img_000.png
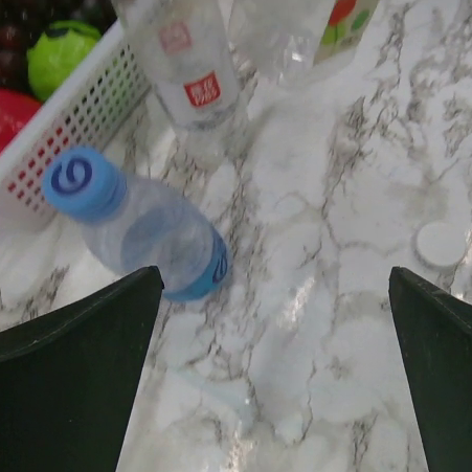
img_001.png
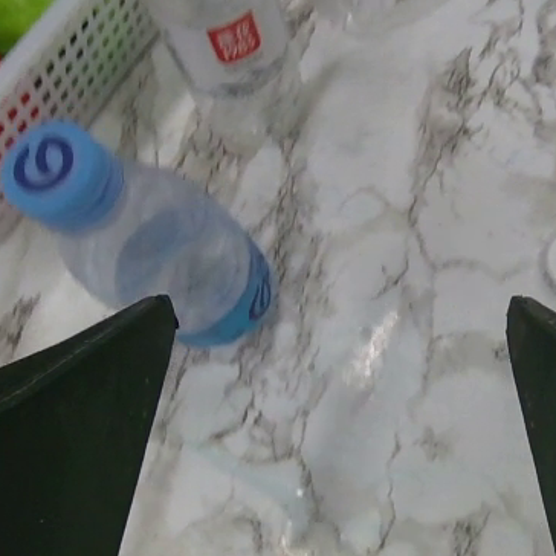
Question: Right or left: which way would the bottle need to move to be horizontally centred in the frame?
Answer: right

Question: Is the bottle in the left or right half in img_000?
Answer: left

